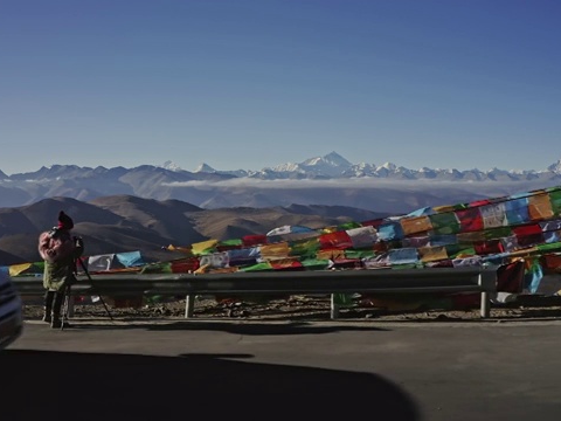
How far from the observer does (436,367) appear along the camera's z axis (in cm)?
646

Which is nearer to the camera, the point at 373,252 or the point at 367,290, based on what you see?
the point at 367,290

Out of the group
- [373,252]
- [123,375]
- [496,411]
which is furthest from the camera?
[373,252]

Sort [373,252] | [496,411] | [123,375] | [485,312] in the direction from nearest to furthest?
[496,411], [123,375], [485,312], [373,252]

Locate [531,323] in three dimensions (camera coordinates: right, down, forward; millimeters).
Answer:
(3160, 1425, 8440)

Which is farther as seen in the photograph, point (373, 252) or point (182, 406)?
point (373, 252)

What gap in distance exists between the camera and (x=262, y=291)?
9.52 m

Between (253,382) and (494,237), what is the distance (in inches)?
329

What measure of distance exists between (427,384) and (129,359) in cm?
317

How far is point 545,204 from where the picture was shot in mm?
13326

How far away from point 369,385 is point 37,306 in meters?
10.9

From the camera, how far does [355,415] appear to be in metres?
5.10

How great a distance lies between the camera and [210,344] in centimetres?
786

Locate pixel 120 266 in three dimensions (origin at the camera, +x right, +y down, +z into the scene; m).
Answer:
(-3.58, 1.25, 14.52)

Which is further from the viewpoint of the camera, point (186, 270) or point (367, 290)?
point (186, 270)

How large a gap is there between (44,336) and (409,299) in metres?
5.14

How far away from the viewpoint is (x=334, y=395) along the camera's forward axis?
221 inches

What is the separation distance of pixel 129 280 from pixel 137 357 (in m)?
3.20

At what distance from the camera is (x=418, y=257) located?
40.8 feet

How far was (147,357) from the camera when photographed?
283 inches

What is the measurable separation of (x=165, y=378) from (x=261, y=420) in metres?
1.58

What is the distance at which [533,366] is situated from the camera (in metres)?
6.45

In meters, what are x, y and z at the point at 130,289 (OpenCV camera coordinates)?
(-2.38, 1.25, 10.25)
